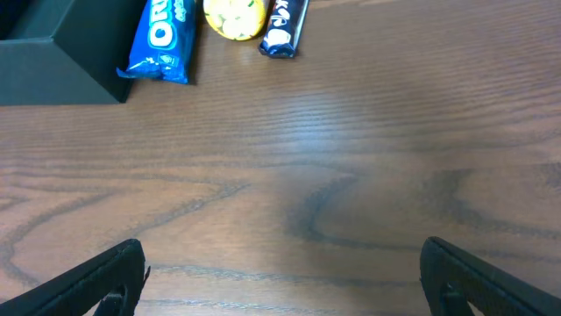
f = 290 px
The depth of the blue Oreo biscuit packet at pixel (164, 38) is 9.9 inches.
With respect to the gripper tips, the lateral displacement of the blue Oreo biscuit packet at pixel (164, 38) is 4.0 inches left.
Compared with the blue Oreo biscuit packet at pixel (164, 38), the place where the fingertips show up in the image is lower.
